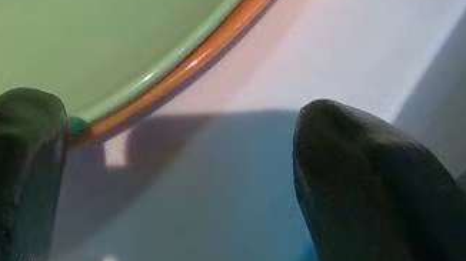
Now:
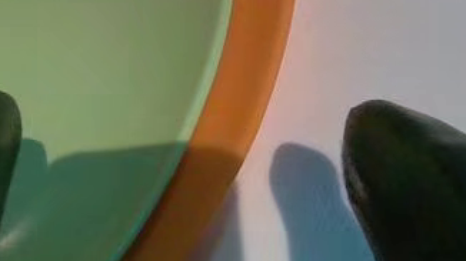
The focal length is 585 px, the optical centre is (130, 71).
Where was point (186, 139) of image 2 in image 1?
moved
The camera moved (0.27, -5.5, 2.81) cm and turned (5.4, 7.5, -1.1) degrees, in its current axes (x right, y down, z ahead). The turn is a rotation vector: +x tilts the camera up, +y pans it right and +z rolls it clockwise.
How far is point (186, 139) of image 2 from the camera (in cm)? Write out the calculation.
Same point in image 1: it moved, so can't triangulate
Estimated depth ≈ 12.7 cm
